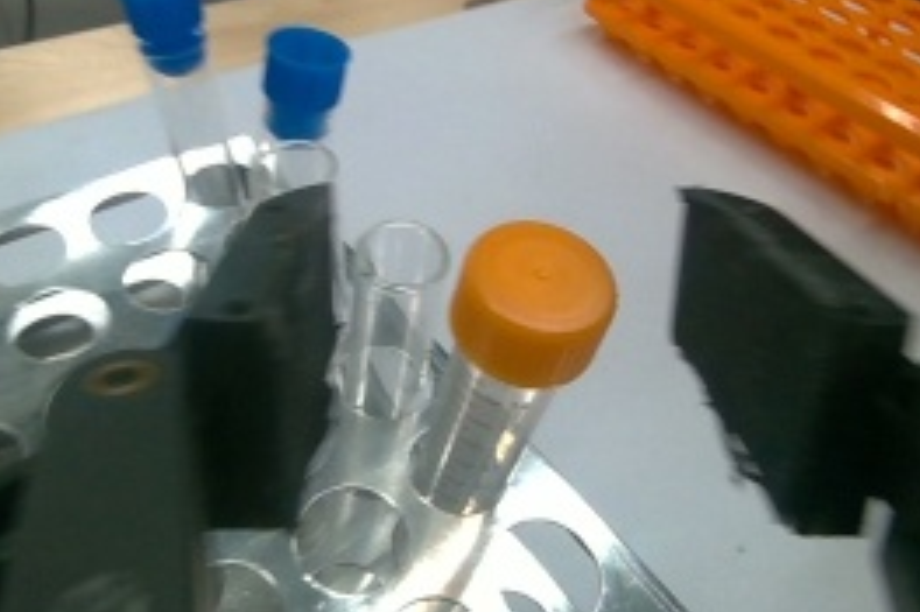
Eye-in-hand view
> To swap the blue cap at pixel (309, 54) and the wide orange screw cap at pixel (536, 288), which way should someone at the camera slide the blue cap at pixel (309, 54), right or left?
right
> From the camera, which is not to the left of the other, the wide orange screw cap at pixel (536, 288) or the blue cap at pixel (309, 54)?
the wide orange screw cap
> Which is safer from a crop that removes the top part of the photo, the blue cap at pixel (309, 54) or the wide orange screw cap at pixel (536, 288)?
the wide orange screw cap
